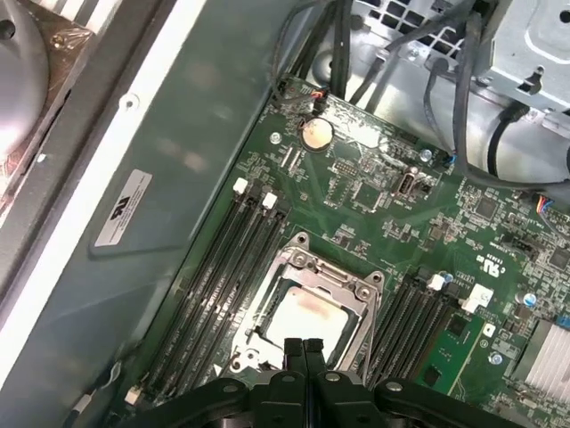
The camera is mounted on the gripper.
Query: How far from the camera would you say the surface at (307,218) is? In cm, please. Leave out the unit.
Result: 23.5
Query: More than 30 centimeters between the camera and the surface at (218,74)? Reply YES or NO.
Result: NO
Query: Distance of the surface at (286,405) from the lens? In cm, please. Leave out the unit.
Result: 9.6
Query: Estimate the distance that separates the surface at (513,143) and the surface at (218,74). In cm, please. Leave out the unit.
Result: 21.5
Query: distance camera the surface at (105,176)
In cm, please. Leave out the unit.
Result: 8.8
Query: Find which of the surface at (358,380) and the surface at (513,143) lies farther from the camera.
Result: surface at (513,143)
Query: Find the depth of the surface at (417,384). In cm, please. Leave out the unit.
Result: 10.7
